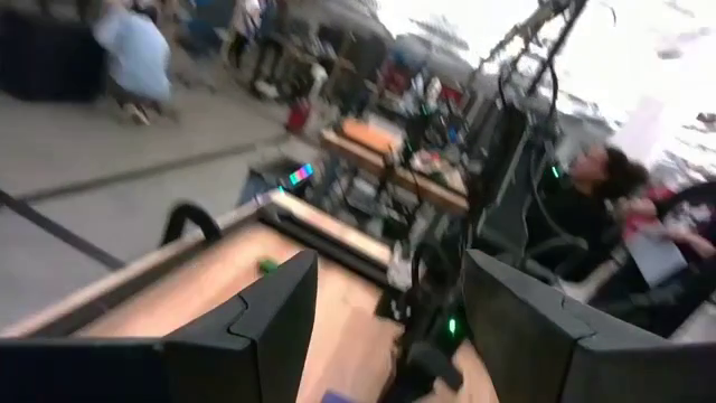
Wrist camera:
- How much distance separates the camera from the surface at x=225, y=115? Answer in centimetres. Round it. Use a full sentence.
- The camera sees the surface at x=225, y=115 at a depth of 414 centimetres.
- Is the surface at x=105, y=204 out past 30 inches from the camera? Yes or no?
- Yes
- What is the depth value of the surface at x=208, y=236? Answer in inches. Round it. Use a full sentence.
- The surface at x=208, y=236 has a depth from the camera of 23 inches.
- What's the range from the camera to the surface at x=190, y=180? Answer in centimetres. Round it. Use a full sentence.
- From the lens, the surface at x=190, y=180 is about 254 centimetres away.
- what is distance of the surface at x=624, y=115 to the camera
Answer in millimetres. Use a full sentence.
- The surface at x=624, y=115 appears at a camera distance of 4275 millimetres.
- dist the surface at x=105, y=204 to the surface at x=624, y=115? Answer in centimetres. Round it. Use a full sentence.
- Measured point to point, the surface at x=105, y=204 and the surface at x=624, y=115 are 520 centimetres apart.
